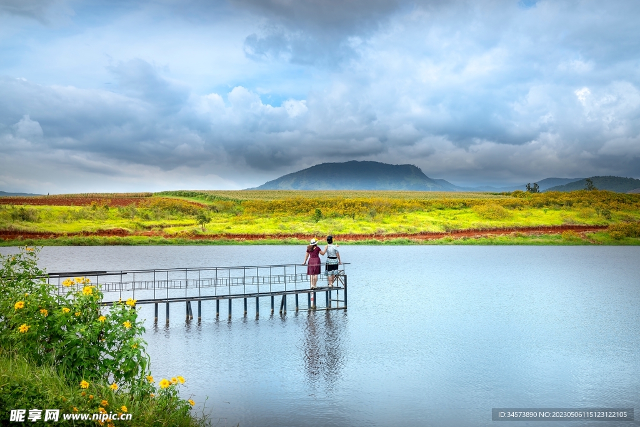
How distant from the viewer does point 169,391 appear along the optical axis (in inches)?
283

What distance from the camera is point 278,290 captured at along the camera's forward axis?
23453 mm

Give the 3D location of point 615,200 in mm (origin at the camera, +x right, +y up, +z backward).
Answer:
(44823, 1992, -74375)

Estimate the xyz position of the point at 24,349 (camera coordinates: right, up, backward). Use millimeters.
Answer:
(-4536, -2083, -7527)

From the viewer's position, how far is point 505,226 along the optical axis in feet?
206

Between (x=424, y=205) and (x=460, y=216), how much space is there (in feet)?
21.3

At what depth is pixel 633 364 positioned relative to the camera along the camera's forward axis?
1245cm

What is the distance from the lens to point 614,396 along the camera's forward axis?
10195 mm

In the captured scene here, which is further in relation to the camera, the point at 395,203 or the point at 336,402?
the point at 395,203

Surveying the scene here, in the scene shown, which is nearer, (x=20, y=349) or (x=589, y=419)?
(x=20, y=349)

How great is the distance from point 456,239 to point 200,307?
46.2 m

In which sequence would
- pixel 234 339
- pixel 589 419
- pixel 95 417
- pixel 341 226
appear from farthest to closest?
pixel 341 226 > pixel 234 339 > pixel 589 419 > pixel 95 417

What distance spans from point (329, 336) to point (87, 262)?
25058 mm

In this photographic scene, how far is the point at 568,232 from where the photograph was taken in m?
60.8

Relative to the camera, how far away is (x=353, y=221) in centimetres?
6456

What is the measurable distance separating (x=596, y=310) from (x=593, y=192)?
68.5 m

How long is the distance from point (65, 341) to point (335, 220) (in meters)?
57.4

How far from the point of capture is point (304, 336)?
49.1 ft

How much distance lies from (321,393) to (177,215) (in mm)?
60972

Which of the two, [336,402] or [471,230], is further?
[471,230]

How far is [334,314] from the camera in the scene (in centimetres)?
1848

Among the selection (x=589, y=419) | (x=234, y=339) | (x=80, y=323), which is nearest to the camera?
(x=80, y=323)

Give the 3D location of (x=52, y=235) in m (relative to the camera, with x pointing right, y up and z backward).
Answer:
(-29.22, -2.39, -53.59)
